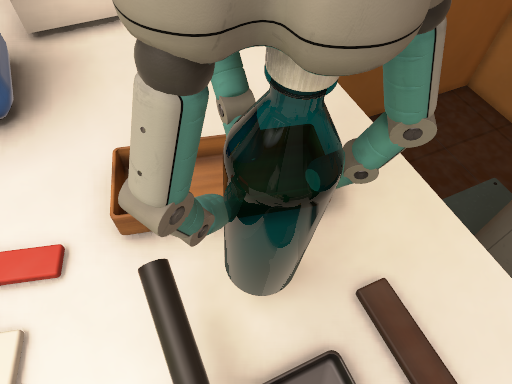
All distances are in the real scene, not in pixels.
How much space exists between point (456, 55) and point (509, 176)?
581 mm

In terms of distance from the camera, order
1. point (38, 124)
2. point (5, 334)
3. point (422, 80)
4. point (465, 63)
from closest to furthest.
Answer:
1. point (422, 80)
2. point (5, 334)
3. point (38, 124)
4. point (465, 63)

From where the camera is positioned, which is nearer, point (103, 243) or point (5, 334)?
point (5, 334)

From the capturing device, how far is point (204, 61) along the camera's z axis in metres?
0.10

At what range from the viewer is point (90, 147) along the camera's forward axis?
0.43 meters

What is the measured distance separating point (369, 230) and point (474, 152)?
1503 millimetres

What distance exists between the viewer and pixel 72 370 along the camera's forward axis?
293 millimetres

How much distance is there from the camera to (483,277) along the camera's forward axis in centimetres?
34.5

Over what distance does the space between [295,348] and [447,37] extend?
1.62 metres

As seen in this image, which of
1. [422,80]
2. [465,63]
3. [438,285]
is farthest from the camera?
[465,63]

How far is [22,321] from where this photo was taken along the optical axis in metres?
0.31

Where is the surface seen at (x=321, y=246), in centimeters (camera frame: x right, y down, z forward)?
(6.5, 5.4, 36.1)

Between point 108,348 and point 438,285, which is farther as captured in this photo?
point 438,285

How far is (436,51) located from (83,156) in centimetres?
39.1

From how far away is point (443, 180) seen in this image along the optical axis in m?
1.50

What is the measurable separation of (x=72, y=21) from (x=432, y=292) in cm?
61.1

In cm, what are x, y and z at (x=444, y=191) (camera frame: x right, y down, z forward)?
(76.2, -0.2, 147.3)

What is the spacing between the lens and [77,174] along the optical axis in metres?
0.41

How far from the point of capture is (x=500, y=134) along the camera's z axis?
1.67 metres

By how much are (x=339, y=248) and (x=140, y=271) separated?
0.641 feet

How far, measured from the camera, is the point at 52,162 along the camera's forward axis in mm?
417

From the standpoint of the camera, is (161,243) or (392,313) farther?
(161,243)

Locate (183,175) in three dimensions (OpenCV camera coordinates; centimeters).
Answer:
(-2.6, -0.6, 13.0)
